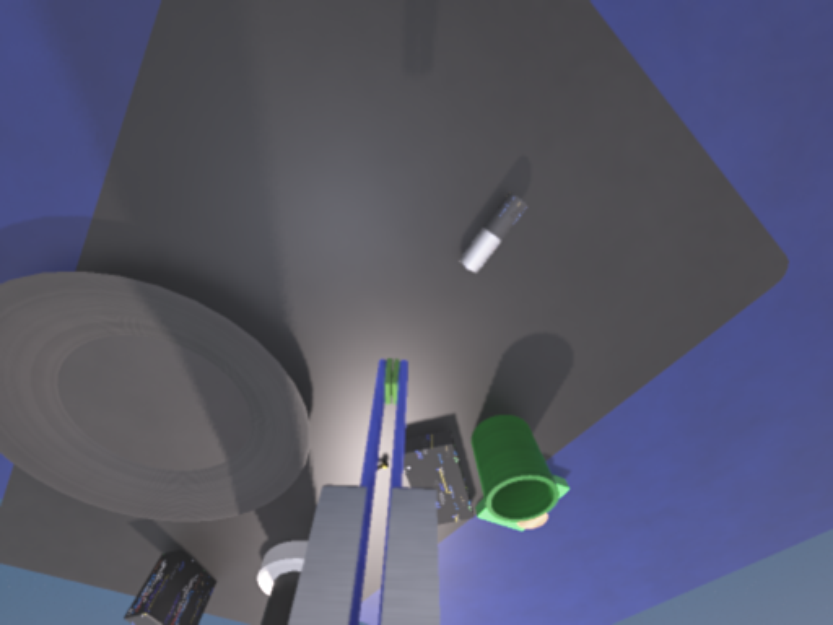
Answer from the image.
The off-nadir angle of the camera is 27 deg.
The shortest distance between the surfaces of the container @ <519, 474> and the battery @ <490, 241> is 138 millimetres.
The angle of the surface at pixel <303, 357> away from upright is 90 deg.
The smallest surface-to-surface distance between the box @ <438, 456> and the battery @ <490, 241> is 149 millimetres.
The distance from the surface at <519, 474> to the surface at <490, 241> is 164 millimetres.
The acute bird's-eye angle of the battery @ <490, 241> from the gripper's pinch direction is 58 deg.
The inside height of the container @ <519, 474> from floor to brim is 54 millimetres.
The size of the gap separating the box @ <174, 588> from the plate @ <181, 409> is 84 millimetres.
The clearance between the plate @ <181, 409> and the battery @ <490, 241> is 142 millimetres.
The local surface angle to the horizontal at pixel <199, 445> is 0 deg.
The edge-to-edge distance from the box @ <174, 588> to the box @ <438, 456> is 269 millimetres.
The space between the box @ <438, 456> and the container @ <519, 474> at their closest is 15 millimetres.
